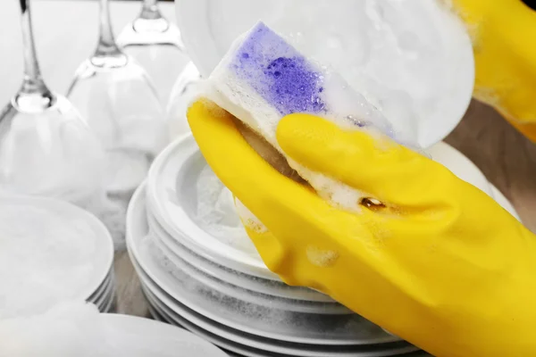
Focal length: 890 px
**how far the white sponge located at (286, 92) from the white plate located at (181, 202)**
That's roughly 0.120 m.

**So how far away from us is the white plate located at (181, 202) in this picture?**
It's roughly 0.518 m from the lens.

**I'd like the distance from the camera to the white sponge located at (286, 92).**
About 0.429 m.

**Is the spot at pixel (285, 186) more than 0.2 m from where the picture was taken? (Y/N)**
Y

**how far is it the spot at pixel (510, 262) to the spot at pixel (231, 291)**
About 0.142 m, straight-line.

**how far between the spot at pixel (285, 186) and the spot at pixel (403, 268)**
Around 0.067 m, point to point.

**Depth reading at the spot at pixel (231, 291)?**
Around 0.464 m.

